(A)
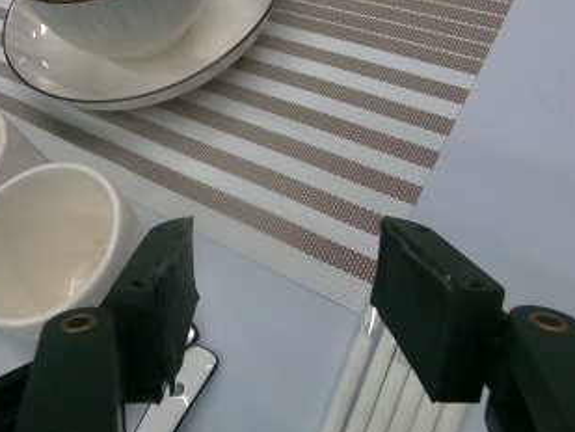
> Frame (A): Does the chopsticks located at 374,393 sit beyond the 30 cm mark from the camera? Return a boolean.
False
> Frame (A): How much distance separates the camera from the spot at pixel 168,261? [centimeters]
7.9 cm
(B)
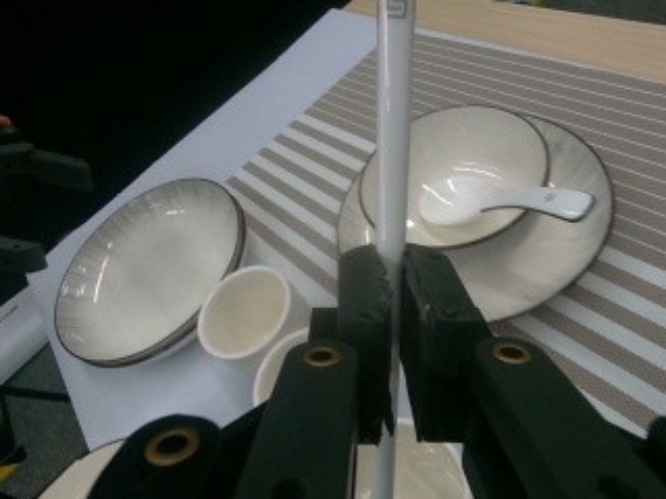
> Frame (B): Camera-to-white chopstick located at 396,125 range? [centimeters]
9.0 cm
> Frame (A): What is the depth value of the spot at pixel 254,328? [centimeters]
18.1 cm
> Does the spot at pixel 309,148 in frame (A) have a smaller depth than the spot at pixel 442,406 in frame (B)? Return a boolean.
False
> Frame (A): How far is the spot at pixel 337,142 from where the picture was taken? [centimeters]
22.2 cm
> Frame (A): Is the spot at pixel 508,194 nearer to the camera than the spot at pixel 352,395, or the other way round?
The spot at pixel 352,395
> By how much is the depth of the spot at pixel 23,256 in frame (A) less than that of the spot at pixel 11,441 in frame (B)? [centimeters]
111.1 cm
